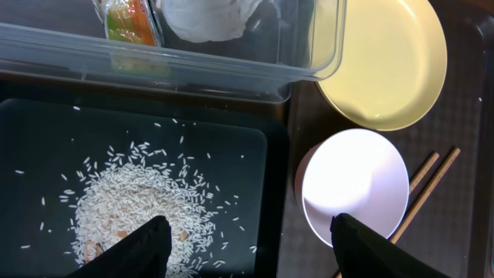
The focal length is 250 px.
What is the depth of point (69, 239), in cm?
22.5
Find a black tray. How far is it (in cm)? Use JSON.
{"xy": [113, 120], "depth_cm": 23.5}
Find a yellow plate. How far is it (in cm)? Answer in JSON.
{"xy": [383, 87], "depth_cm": 30.5}
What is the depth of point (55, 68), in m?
0.221
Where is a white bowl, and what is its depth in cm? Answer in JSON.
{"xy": [356, 176], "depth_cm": 28.8}
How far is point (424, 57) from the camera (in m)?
0.315
